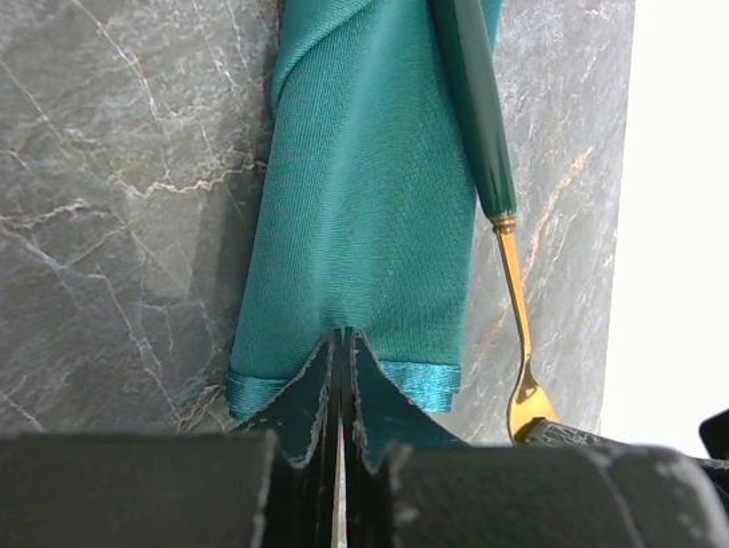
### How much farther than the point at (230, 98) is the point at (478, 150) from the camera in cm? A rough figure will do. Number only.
4

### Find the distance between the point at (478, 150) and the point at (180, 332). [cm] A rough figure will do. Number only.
10

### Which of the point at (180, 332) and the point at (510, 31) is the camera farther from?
point at (510, 31)

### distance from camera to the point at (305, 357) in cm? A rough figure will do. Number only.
13

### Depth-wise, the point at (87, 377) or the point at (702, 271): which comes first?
point at (87, 377)

